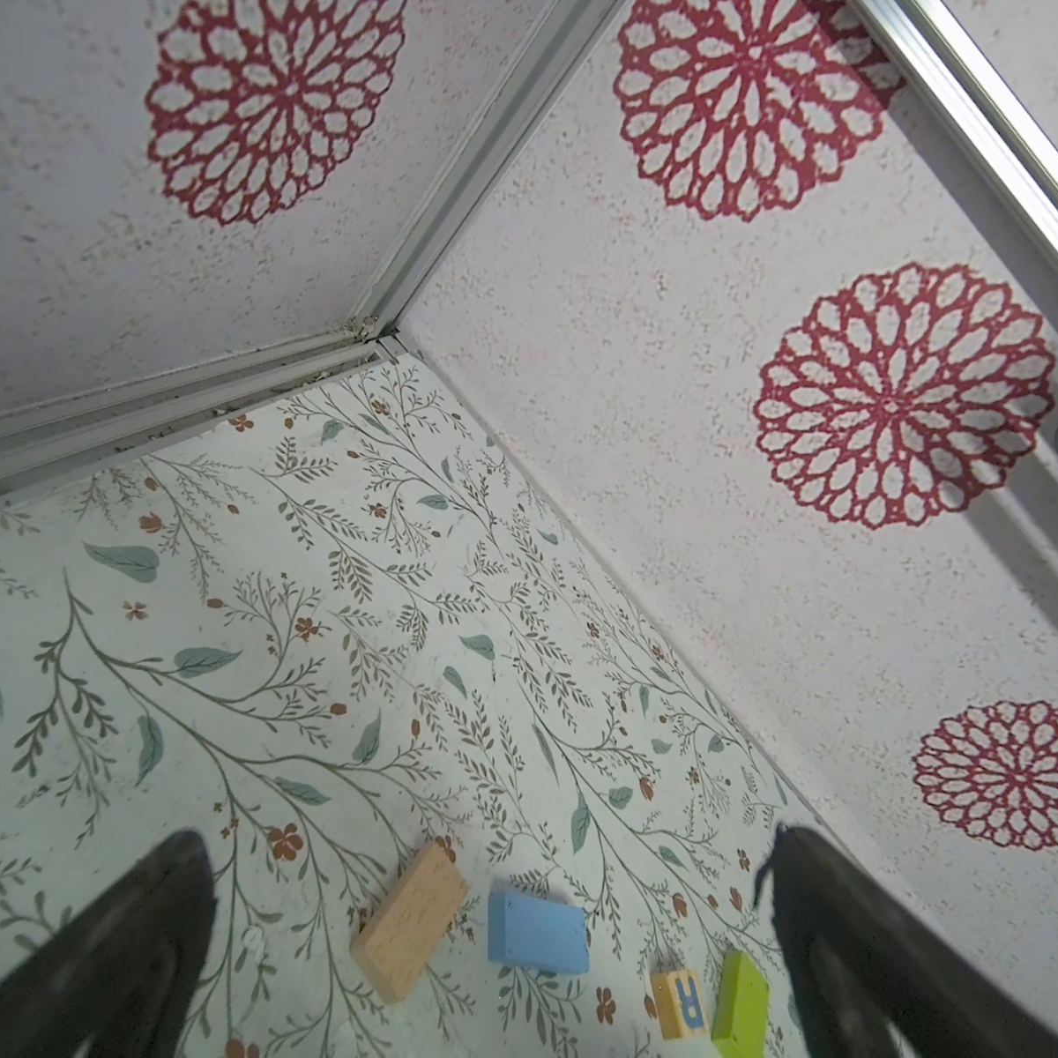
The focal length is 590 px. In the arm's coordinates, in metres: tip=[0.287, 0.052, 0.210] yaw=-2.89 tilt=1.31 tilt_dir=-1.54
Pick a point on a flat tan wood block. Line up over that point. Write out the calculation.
Flat tan wood block: at (410, 933)
Going straight down, the gripper lands at: (121, 1022)
Error right in the image ≈ 0.107 m
Error up in the image ≈ 0.036 m
Image right, in the arm's axes = (cos(yaw), sin(yaw)) = (cos(-2.89), sin(-2.89)) = (-0.969, -0.249)
Image up, in the arm's axes = (-sin(yaw), cos(yaw)) = (0.249, -0.969)
Move = error right * image right + error up * image up = 0.107 * (-0.969, -0.249) + 0.036 * (0.249, -0.969) = (-0.095, -0.062) m
Goal = tip + move = (0.287, 0.052) + (-0.095, -0.062) = (0.192, -0.010) m
Length of the move = sqrt((-0.095)^2 + (-0.062)^2) = 0.113 m
Lined up before moving (within 0.02 m)? 0.113 >= 0.02, so no
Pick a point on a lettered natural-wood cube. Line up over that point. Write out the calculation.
Lettered natural-wood cube: at (681, 1003)
Going straight down, the gripper lands at: (121, 1022)
Error right in the image ≈ 0.305 m
Error up in the image ≈ 0.024 m
Image right, in the arm's axes = (cos(yaw), sin(yaw)) = (cos(-2.89), sin(-2.89)) = (-0.969, -0.249)
Image up, in the arm's axes = (-sin(yaw), cos(yaw)) = (0.249, -0.969)
Move = error right * image right + error up * image up = 0.305 * (-0.969, -0.249) + 0.024 * (0.249, -0.969) = (-0.290, -0.099) m
Goal = tip + move = (0.287, 0.052) + (-0.290, -0.099) = (-0.003, -0.047) m
Length of the move = sqrt((-0.290)^2 + (-0.099)^2) = 0.306 m
Lined up before moving (within 0.02 m)? 0.306 >= 0.02, so no
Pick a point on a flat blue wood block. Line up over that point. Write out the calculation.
Flat blue wood block: at (538, 931)
Going straight down, the gripper lands at: (121, 1022)
Error right in the image ≈ 0.189 m
Error up in the image ≈ 0.047 m
Image right, in the arm's axes = (cos(yaw), sin(yaw)) = (cos(-2.89), sin(-2.89)) = (-0.969, -0.249)
Image up, in the arm's axes = (-sin(yaw), cos(yaw)) = (0.249, -0.969)
Move = error right * image right + error up * image up = 0.189 * (-0.969, -0.249) + 0.047 * (0.249, -0.969) = (-0.171, -0.093) m
Goal = tip + move = (0.287, 0.052) + (-0.171, -0.093) = (0.116, -0.041) m
Length of the move = sqrt((-0.171)^2 + (-0.093)^2) = 0.195 m
Lined up before moving (within 0.02 m)? 0.195 >= 0.02, so no
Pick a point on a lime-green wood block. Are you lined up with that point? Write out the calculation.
Lime-green wood block: at (741, 1006)
Going straight down, the gripper lands at: (121, 1022)
Error right in the image ≈ 0.365 m
Error up in the image ≈ 0.027 m
Image right, in the arm's axes = (cos(yaw), sin(yaw)) = (cos(-2.89), sin(-2.89)) = (-0.969, -0.249)
Image up, in the arm's axes = (-sin(yaw), cos(yaw)) = (0.249, -0.969)
Move = error right * image right + error up * image up = 0.365 * (-0.969, -0.249) + 0.027 * (0.249, -0.969) = (-0.347, -0.117) m
Goal = tip + move = (0.287, 0.052) + (-0.347, -0.117) = (-0.060, -0.065) m
Length of the move = sqrt((-0.347)^2 + (-0.117)^2) = 0.366 m
Lined up (within 0.02 m)? 0.366 >= 0.02, so no
